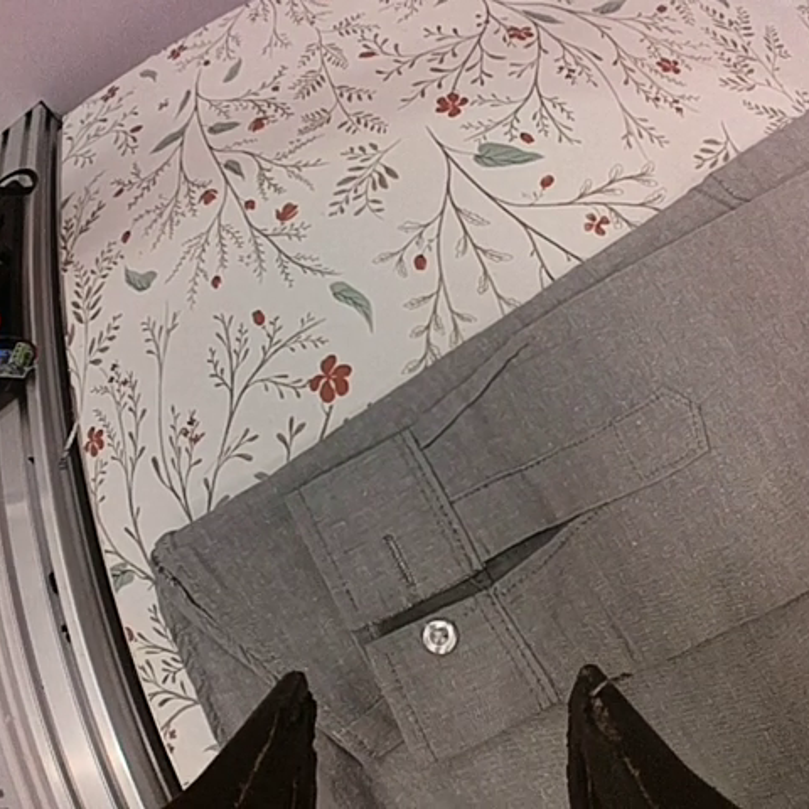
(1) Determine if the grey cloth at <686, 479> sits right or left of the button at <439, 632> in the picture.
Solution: Right
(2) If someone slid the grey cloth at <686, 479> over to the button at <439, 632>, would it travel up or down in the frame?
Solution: Down
